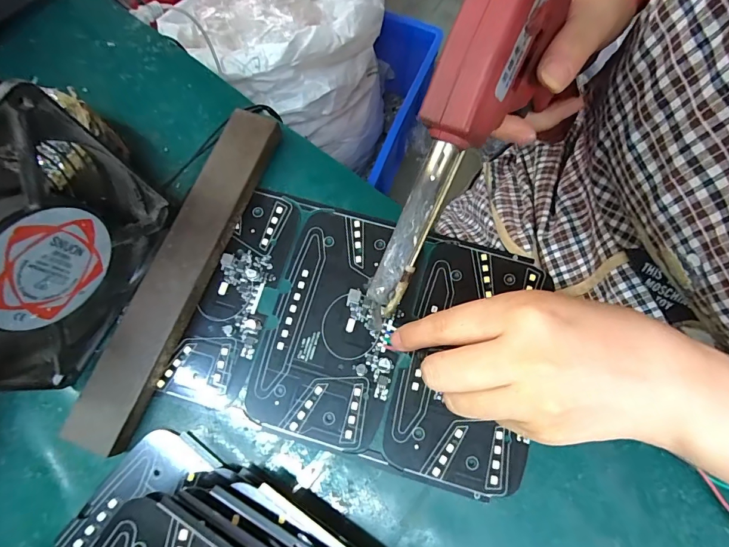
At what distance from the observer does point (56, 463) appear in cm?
22.0

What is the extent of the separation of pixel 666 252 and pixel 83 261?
0.967 feet

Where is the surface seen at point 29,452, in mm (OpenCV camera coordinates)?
(-184, 99, 221)

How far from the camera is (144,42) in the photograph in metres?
0.287

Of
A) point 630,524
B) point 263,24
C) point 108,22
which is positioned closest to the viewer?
point 630,524

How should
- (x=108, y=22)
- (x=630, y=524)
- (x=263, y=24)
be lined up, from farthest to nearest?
(x=263, y=24) → (x=108, y=22) → (x=630, y=524)

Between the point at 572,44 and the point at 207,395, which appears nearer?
the point at 572,44

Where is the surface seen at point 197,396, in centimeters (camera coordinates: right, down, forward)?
(-9.5, 7.0, 22.8)

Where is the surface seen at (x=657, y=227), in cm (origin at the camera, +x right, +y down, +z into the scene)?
(15.2, -2.4, 20.8)

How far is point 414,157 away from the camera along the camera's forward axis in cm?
106.7

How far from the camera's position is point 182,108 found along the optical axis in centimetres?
27.4

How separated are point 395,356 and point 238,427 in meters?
0.096

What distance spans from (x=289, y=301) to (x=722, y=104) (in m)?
0.225

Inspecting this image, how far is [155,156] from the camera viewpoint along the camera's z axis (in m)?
0.266

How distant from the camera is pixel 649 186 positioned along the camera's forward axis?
0.672 feet

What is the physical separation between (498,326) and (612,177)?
0.443 feet

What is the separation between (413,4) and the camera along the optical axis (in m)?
1.257

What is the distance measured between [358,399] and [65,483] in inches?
6.47

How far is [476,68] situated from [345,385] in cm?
16.9

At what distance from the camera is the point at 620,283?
277 mm

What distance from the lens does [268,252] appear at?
0.247m

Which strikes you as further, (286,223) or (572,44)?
(286,223)

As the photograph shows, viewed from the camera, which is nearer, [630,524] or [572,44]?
[572,44]
